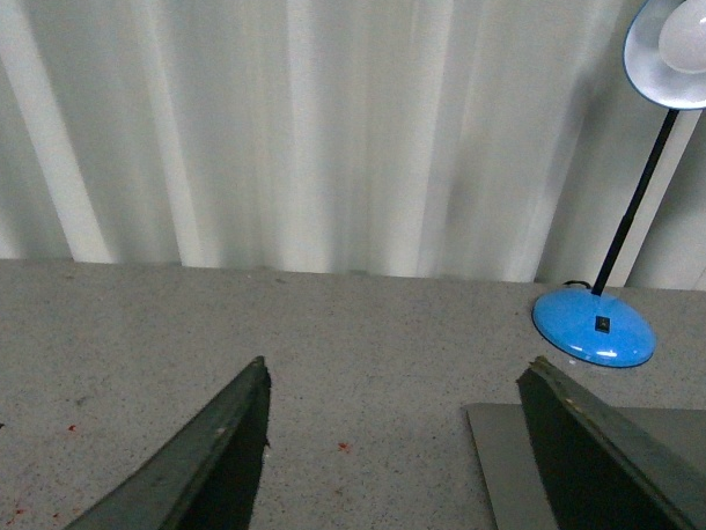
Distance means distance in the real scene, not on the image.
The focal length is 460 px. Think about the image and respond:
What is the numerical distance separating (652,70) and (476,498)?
1.320 ft

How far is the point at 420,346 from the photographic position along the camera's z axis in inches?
20.73

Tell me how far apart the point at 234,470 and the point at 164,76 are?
0.522 m

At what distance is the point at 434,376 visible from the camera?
0.487 m

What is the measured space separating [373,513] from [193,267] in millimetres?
425

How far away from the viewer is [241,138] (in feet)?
1.899

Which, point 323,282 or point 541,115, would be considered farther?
point 323,282

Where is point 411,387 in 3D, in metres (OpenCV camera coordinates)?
(0.060, 0.125, 0.471)

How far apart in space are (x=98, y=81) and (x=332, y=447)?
48.7 centimetres

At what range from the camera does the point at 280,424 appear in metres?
0.420

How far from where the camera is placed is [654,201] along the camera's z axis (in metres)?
0.590

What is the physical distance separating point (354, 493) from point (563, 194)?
462 millimetres

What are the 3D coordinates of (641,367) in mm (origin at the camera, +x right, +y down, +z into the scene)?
(328, 116, 518)

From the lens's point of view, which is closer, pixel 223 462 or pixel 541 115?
pixel 223 462

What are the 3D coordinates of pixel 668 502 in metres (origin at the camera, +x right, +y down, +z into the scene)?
(0.043, 0.033, 0.062)

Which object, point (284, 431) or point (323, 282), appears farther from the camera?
point (323, 282)

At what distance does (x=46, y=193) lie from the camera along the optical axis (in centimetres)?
62.0

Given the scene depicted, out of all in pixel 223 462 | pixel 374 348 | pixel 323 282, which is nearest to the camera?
pixel 223 462

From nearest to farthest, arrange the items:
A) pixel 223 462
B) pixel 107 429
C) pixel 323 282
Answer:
pixel 223 462, pixel 107 429, pixel 323 282

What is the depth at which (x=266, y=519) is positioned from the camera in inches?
13.45

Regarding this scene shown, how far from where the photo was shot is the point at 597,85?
531mm

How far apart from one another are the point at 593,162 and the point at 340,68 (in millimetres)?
342

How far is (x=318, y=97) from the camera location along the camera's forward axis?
20.91 inches
